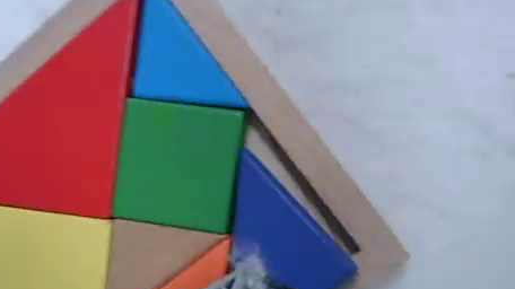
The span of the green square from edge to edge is 1.4 inches.
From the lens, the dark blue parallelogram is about 5.6 inches away.
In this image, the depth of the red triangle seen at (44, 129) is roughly 5.9 inches.
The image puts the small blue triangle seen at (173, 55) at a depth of 5.7 inches.
